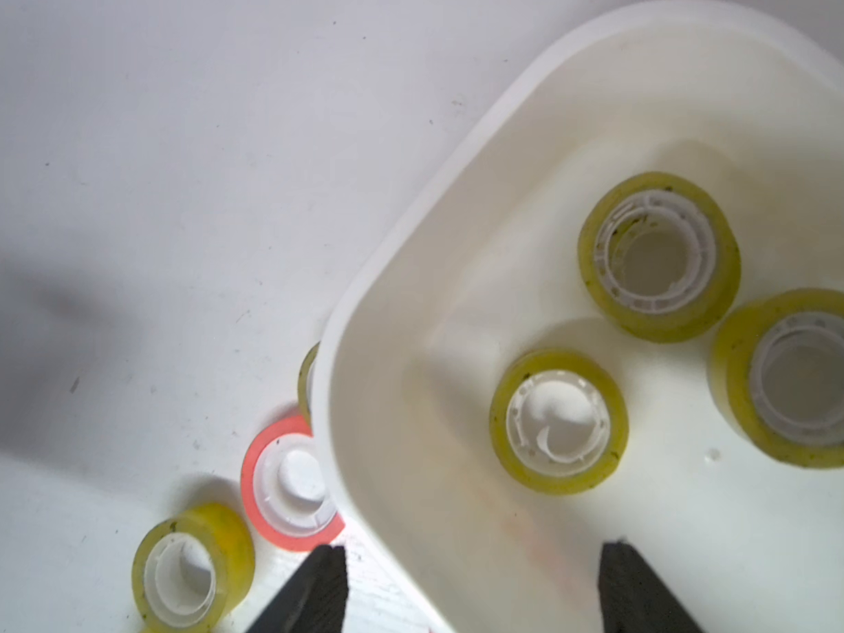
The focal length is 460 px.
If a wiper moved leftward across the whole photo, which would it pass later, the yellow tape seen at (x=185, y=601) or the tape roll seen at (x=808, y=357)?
the yellow tape
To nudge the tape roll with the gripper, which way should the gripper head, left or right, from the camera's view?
right
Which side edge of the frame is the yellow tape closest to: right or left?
left
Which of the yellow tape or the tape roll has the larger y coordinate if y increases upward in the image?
the tape roll
